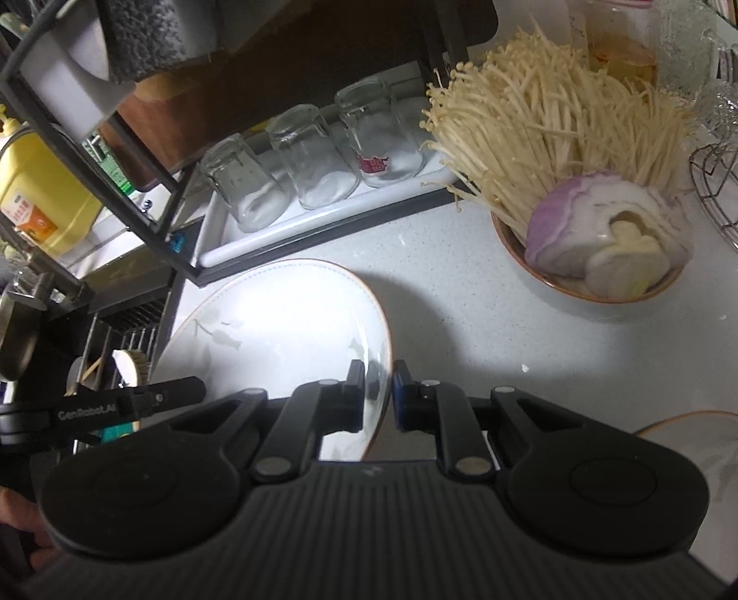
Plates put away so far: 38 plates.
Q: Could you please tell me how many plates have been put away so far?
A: So far, 38 plates have been put away.
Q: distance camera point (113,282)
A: 42.2 cm.
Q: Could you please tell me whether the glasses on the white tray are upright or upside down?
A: Upside down
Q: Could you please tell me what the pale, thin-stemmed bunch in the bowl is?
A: It is a bunch of enoki mushrooms.
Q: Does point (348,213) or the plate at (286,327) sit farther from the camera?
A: Point (348,213).
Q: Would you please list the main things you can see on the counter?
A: There is a white plate held by the gripper, a tray of clear glasses, and a bowl with enoki mushrooms and a purple-and-white vegetable.
